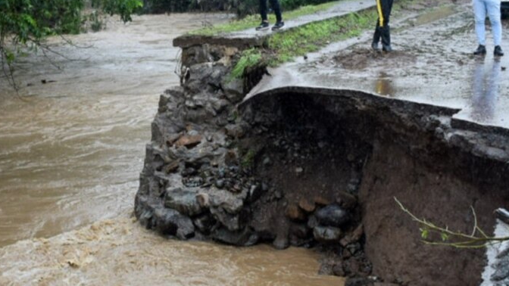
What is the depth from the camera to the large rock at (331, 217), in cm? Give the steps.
Edge pixels: (314, 214), (349, 218)
True size parallel to the image plane ~ 37.6 cm
Size in the image = sqrt((349 - 314)**2 + (218 - 214)**2) = 35 px
Focal length ~ 730 px
Depth = focal length * true size / size in the image = 730 * 37.6 / 35 = 784.2 cm
